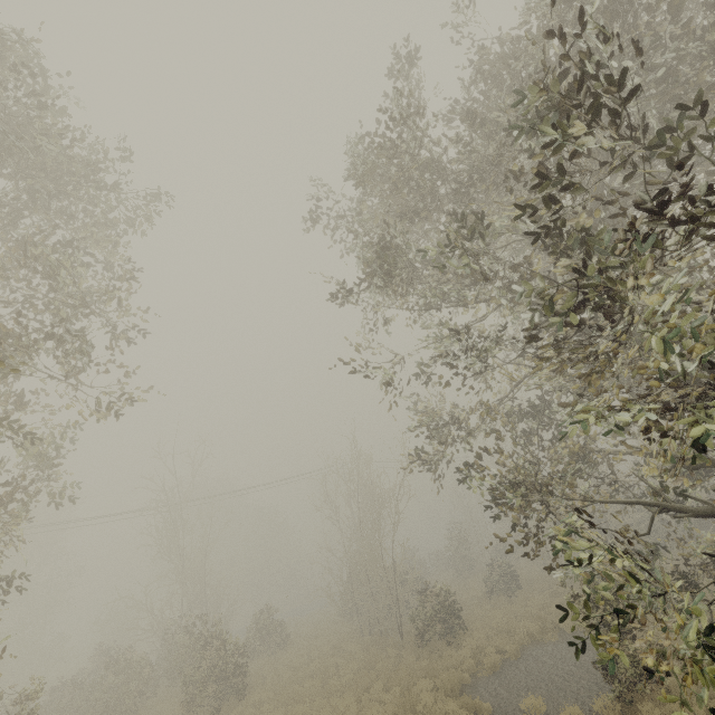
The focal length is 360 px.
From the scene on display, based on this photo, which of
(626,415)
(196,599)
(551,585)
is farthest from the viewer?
(196,599)

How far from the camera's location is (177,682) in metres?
21.0

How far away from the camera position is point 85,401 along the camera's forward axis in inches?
283

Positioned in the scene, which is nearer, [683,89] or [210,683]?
[683,89]

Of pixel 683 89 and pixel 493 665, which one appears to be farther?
pixel 493 665

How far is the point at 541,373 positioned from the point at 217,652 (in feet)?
61.5

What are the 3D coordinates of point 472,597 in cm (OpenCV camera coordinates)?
(750, 1569, 2341)

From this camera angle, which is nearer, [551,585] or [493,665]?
[493,665]

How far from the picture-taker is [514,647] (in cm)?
1382

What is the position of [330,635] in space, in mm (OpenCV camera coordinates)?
(-1731, 17558, 22609)

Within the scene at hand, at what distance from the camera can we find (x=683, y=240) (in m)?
2.99

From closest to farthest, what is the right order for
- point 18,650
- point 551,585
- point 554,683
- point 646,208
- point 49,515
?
point 646,208, point 554,683, point 551,585, point 18,650, point 49,515

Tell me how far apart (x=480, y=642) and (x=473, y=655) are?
26.8 inches

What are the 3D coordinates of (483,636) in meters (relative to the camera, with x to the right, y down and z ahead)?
(5.36, 11.88, 15.24)

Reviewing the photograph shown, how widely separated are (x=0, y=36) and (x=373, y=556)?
21.8 metres

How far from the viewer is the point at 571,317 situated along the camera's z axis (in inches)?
145

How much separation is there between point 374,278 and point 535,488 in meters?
5.52

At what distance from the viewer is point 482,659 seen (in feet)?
45.7

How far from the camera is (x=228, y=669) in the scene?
1582 centimetres

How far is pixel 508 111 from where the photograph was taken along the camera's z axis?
18.3 feet

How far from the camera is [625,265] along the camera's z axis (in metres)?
3.20
